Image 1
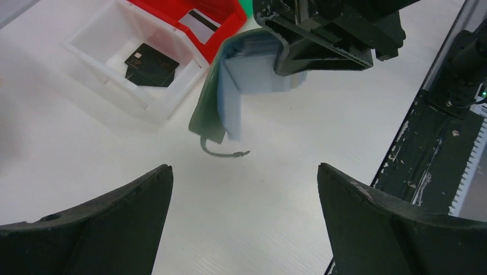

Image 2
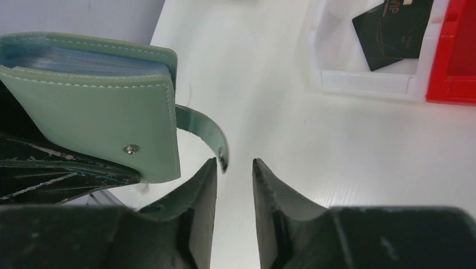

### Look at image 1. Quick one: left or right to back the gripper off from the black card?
right

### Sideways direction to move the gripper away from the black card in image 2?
left

